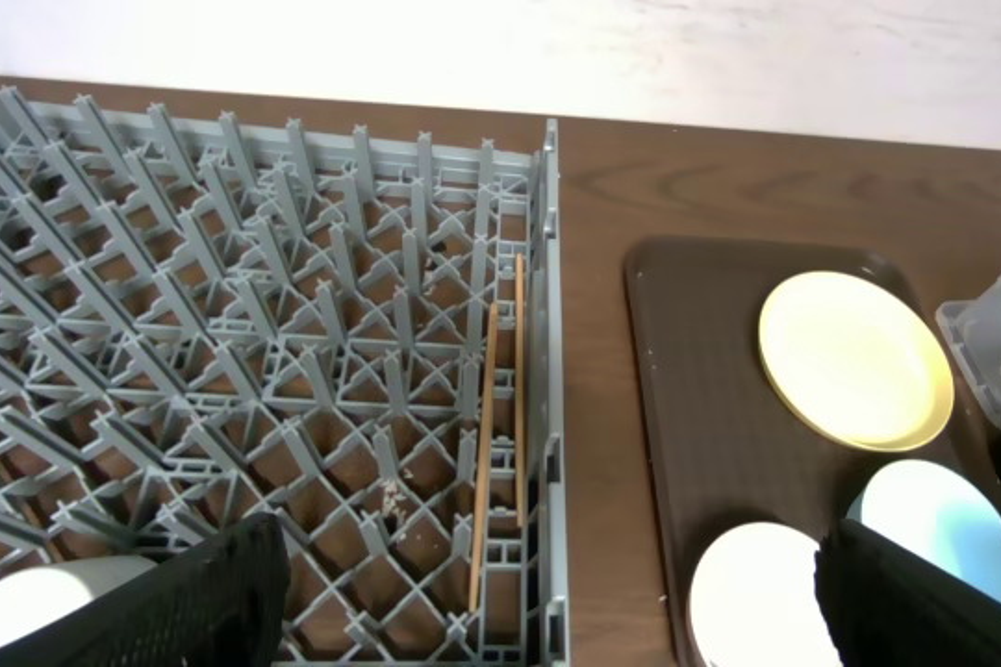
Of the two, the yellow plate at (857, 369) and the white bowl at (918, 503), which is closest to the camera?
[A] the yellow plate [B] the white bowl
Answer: B
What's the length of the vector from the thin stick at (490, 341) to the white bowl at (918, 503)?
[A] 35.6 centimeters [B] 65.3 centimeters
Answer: A
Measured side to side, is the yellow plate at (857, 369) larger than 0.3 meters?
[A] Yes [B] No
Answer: B
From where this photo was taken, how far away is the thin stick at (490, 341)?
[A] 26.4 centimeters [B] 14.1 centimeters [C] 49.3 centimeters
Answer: C
